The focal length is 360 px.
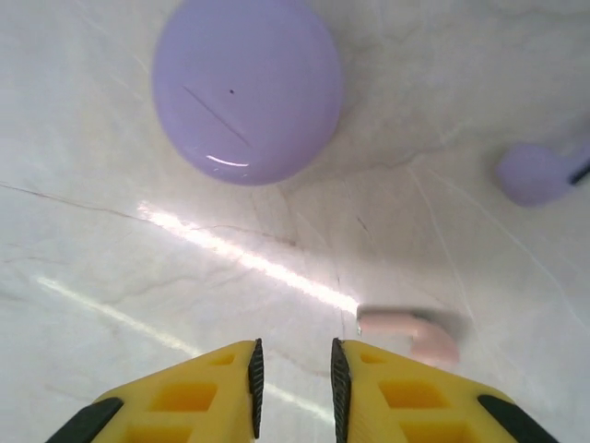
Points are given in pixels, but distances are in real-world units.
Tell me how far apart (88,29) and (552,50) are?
126 mm

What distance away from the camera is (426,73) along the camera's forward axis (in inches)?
3.69

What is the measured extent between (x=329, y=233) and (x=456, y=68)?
5.7 centimetres

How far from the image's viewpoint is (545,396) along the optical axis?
12.0 cm

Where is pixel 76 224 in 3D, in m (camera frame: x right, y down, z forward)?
(-0.080, 0.001, 0.134)

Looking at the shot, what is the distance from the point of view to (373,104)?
3.90 inches

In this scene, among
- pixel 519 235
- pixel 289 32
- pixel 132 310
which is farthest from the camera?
pixel 132 310

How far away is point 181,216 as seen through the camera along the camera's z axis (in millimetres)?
123

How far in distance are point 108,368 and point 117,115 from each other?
4.31 inches

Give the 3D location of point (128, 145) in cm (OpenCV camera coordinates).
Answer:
(-5.3, -2.5, 11.8)

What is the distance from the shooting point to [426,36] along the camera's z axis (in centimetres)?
9.1

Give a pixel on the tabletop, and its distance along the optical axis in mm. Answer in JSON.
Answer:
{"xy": [112, 240], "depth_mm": 133}

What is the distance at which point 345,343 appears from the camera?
85 millimetres

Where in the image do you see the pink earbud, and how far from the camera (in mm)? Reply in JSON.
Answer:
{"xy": [410, 330], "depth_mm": 121}

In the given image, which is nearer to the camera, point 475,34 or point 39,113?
point 475,34

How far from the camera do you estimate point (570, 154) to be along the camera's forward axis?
94 mm

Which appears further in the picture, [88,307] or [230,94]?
[88,307]

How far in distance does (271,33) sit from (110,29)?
0.057 meters

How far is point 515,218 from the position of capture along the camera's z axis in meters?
0.102
